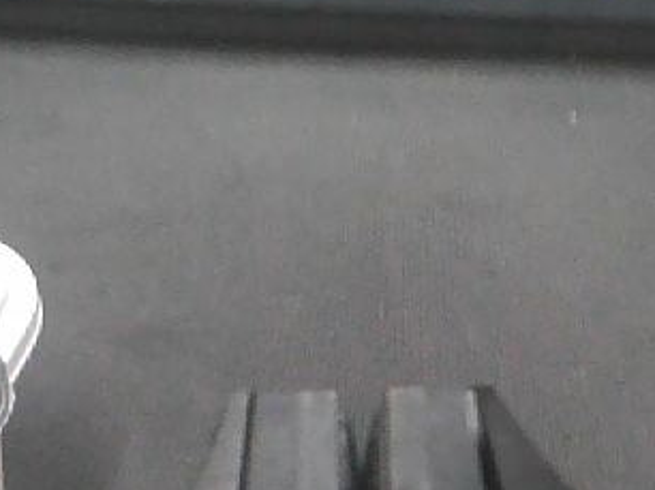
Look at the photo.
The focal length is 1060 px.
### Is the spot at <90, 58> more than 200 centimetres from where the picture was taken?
No

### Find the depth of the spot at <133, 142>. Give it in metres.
0.805 metres

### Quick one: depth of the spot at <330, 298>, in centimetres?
62.6 centimetres

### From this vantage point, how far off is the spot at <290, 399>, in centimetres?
10.9 centimetres

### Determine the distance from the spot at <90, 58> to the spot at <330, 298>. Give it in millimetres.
436 millimetres

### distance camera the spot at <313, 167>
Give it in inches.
30.2 inches

